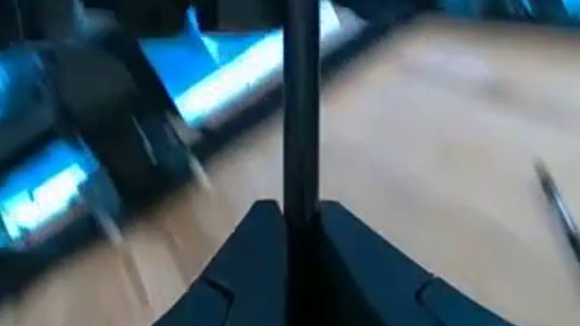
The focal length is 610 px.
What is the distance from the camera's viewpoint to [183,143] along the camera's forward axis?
2.164 ft

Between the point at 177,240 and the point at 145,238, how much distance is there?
0.051 metres

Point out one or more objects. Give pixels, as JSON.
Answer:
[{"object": "thin makeup brush", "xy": [297, 27]}]

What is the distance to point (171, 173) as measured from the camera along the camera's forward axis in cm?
63.5

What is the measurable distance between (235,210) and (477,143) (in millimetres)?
215

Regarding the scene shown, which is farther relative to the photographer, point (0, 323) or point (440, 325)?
point (0, 323)

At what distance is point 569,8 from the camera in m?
0.546

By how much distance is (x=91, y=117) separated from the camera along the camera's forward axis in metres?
0.589

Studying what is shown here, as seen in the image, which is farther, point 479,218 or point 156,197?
point 156,197

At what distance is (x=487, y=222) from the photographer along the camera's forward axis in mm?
386

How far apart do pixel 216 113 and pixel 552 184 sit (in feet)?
1.328

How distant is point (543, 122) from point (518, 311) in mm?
171

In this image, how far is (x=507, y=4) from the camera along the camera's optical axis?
0.603 meters

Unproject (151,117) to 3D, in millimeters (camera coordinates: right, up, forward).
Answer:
(-147, 49, 626)

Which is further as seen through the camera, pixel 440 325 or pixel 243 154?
pixel 243 154

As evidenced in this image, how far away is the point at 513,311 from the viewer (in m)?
0.324

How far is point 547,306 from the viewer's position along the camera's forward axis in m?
0.317

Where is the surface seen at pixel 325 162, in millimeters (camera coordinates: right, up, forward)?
(31, 2, 544)
